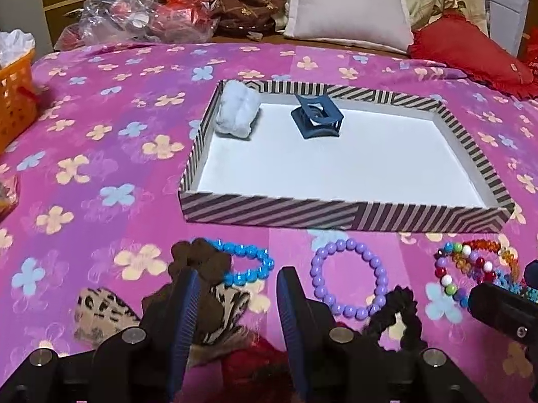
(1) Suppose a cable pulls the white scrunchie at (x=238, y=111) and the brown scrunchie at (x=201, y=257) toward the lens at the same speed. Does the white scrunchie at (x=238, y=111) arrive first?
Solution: no
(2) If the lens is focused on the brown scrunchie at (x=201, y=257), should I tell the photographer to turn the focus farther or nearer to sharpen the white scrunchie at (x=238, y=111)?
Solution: farther
